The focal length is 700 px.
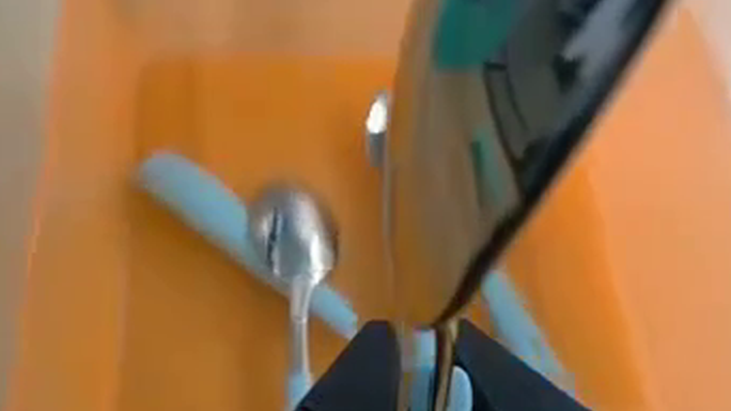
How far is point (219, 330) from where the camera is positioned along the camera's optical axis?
0.701 feet

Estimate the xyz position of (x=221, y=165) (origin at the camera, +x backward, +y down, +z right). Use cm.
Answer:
(-24.4, -1.4, -5.0)

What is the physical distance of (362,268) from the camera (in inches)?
9.10

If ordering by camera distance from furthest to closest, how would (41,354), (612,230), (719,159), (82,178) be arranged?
(719,159)
(612,230)
(82,178)
(41,354)

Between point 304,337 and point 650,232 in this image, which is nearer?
point 304,337

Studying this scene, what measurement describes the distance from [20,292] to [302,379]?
0.297ft

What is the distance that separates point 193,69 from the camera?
26.3cm

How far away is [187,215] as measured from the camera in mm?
223

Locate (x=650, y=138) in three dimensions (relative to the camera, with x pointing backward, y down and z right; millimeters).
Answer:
(-281, -27, 114)

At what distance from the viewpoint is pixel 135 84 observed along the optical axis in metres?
0.256

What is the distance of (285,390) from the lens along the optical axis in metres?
0.207

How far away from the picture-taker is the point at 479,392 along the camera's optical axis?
80 millimetres

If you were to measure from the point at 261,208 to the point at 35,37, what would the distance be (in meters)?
0.114

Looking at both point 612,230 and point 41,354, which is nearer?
point 41,354

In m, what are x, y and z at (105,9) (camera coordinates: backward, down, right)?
(-0.272, -0.075, -0.100)

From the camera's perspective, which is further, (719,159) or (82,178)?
(719,159)

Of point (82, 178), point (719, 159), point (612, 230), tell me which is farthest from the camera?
point (719, 159)

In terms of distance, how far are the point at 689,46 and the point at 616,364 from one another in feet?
0.524

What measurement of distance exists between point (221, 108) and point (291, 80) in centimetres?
3.0

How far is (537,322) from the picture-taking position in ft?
0.761

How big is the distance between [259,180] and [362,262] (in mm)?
46

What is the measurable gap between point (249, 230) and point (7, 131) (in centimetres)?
9.3

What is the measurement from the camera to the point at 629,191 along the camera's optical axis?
10.45 inches
